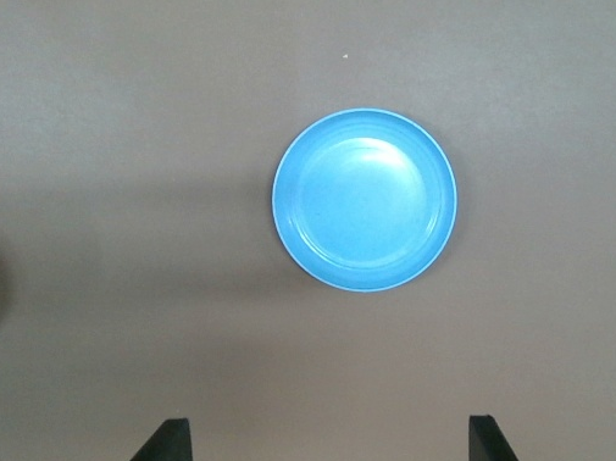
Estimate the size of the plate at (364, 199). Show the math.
Physical size ~ 19.7 cm
Edges: (272, 200), (456, 200)
Size in the image = 456 - 272 = 184 px
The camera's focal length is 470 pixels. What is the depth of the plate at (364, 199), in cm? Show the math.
Depth = focal length * physical size / size in the image = 470 * 19.7 / 184 = 50.3 cm
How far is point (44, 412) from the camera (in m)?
0.598
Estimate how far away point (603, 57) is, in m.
0.482
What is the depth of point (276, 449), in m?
0.601
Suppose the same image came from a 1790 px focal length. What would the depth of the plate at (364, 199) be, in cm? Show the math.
Depth = focal length * physical size / size in the image = 1790 * 19.7 / 184 = 191.6 cm
